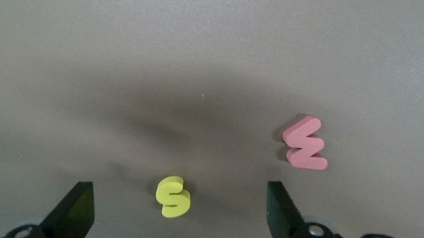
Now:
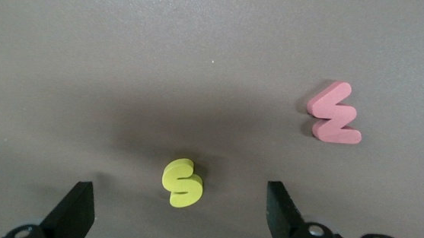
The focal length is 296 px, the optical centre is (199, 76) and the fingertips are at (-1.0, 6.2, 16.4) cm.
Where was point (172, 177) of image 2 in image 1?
[165, 192]
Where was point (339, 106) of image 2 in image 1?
[310, 138]
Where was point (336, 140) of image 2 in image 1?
[305, 166]
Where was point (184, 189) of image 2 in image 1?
[174, 203]
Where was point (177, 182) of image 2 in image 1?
[169, 197]
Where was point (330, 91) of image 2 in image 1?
[303, 124]
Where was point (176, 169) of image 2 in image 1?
[168, 186]
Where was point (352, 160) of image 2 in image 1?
[319, 182]
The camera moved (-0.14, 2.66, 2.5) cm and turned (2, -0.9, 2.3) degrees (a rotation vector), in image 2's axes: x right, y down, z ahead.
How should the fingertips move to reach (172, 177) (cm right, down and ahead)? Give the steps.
Match in image 1: (165, 192)
Lens distortion: small
With the camera's turn undone = (165, 192) rotated by (-2, 0.9, -2.3) degrees = (174, 205)
Parallax in y = 205 - 177 = 28 px
Pixels from centre = 205 - 76 = 129 px
Depth = (focal length × move down - pixels from centre × move ahead) / parallax = (296 × 2.66 - 129 × 2.5) / 28 = (787.36 - 322.5) / 28 = 464.86 / 28 = 16.6 cm
Right of the camera = (x - centre x) × depth / focal length = (172 - 199) × 16.6 / 296 = -1.5 cm
Down from the camera = (y - centre y) × depth / focal length = (177 - 76) × 16.6 / 296 = 5.7 cm
From the fingertips = (right, down, depth) - fingertips = (-1.5, 5.7, 16.6) - (-1.0, 6.2, 16.4) = (-0.5, -0.5, 0.2) cm
Would the fingertips close on that exact spot? yes
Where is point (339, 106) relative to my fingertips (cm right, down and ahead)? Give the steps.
Match in image 1: (310, 138)
Lens distortion: small
With the camera's turn undone = (310, 138) rotated by (-2, 0.9, -2.3) degrees = (319, 145)
Parallax in y = 145 - 106 = 39 px
Pixels from centre = 145 - 76 = 69 px
Depth = (focal length × move down - pixels from centre × move ahead) / parallax = (296 × 2.66 - 69 × 2.5) / 39 = (787.36 - 172.5) / 39 = 614.86 / 39 = 15.8 cm
Right of the camera = (x - centre x) × depth / focal length = (339 - 199) × 15.8 / 296 = 7.5 cm
Down from the camera = (y - centre y) × depth / focal length = (106 - 76) × 15.8 / 296 = 1.6 cm
From the fingertips = (right, down, depth) - fingertips = (7.5, 1.6, 15.8) - (-1.0, 6.2, 16.4) = (8.5, -4.6, -0.6) cm
Would the fingertips close on that exact spot? no
